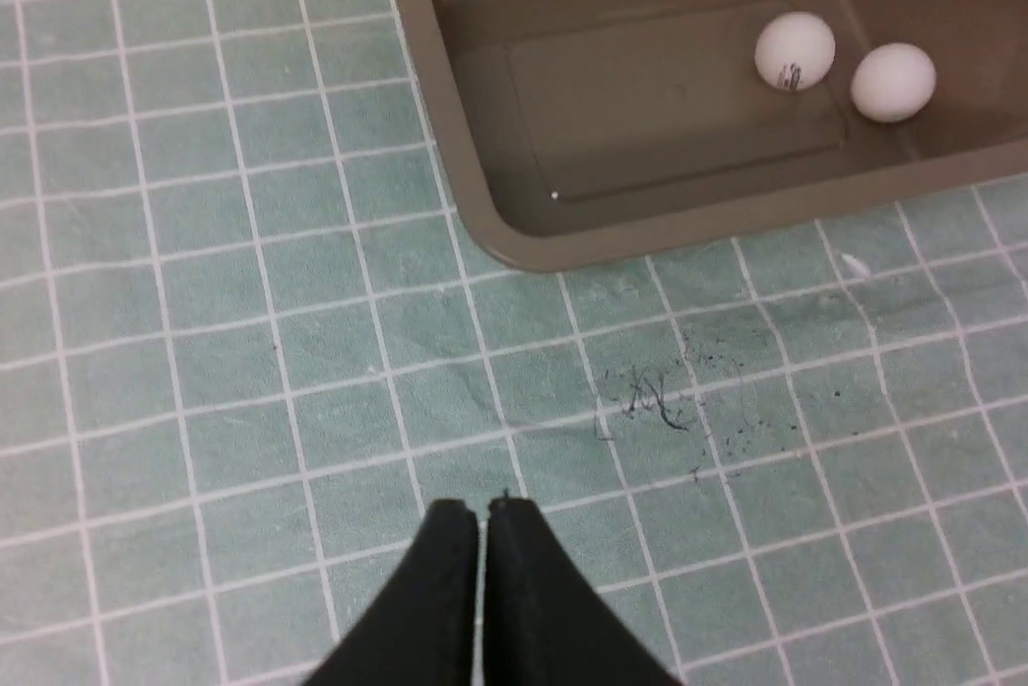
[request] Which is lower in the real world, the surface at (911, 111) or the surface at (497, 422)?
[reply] surface at (497, 422)
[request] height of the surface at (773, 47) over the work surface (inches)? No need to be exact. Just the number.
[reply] 1
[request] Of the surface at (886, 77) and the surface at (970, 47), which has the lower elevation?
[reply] surface at (886, 77)
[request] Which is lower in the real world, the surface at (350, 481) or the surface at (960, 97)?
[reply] surface at (350, 481)
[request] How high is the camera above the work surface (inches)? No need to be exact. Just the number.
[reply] 16
